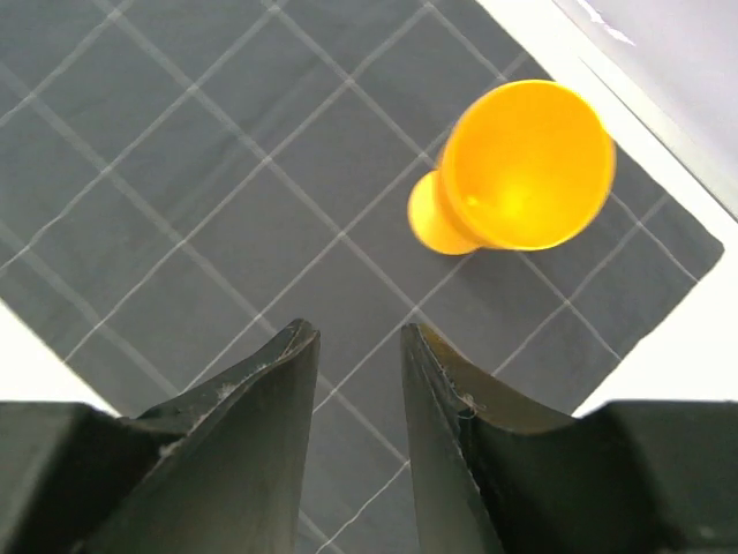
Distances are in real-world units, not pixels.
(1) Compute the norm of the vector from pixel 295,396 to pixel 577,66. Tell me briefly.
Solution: 40.3 cm or so.
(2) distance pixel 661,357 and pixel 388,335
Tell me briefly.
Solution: Roughly 23.9 cm in a straight line.
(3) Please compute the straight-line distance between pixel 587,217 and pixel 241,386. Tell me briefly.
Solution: That's roughly 20.0 cm.
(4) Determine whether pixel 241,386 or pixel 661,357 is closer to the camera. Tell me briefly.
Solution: It's pixel 241,386.
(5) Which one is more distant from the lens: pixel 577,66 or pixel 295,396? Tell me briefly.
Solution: Pixel 577,66, by depth.
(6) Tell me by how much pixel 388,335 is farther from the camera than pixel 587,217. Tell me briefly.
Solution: Something like 15.2 cm.
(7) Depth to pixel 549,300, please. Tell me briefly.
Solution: Approximately 38.4 cm.
